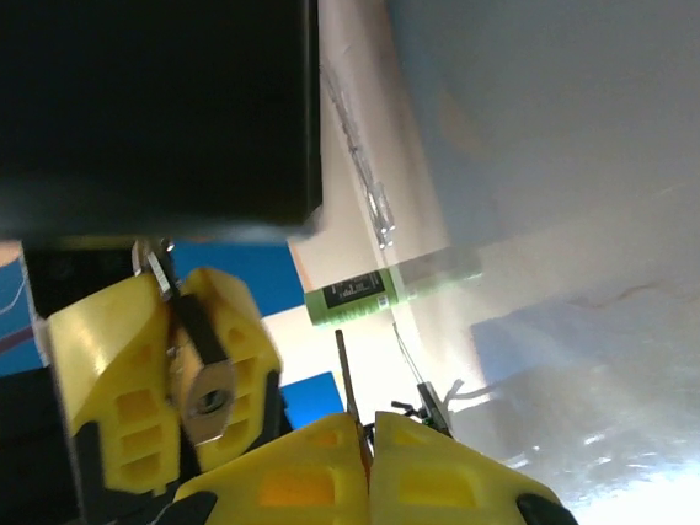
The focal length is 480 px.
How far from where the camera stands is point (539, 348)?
14.2 centimetres

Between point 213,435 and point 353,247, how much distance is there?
0.660 meters

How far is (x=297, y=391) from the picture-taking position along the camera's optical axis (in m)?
0.817

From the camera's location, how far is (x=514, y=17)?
9.5cm

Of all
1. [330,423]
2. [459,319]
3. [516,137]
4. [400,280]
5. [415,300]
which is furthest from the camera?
[400,280]

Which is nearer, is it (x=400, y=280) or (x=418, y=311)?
(x=418, y=311)

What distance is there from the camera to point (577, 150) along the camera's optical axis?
0.088 meters

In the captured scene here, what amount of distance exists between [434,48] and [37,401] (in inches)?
7.01

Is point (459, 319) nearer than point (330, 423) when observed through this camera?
No

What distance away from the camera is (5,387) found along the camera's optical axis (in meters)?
0.165

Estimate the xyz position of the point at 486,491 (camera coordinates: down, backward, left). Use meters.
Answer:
(0.031, -0.064, -0.018)

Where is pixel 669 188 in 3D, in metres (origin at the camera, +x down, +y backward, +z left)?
(-0.010, -0.067, -0.046)

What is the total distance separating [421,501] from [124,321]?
8.5 cm

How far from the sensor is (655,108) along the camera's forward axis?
0.213 ft

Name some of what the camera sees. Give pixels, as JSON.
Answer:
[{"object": "key", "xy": [345, 382]}]

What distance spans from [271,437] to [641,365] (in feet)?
0.379

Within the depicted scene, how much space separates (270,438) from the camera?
16.1 cm

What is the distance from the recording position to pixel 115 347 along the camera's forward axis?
0.388 feet
